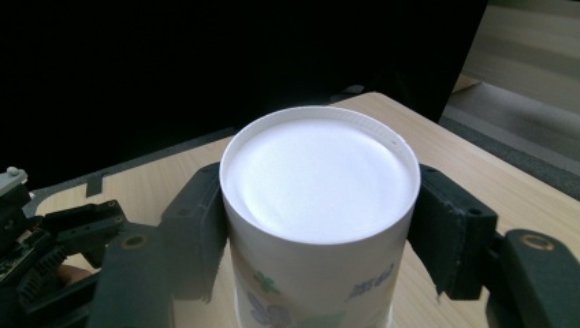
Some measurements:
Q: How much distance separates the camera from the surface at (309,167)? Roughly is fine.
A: 3 inches
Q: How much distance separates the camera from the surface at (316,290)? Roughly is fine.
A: 3 inches
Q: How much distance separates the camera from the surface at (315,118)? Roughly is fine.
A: 4 inches
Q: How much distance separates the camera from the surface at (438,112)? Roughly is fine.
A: 54 inches
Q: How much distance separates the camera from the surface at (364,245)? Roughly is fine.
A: 3 inches
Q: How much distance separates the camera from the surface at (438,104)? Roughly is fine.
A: 53 inches
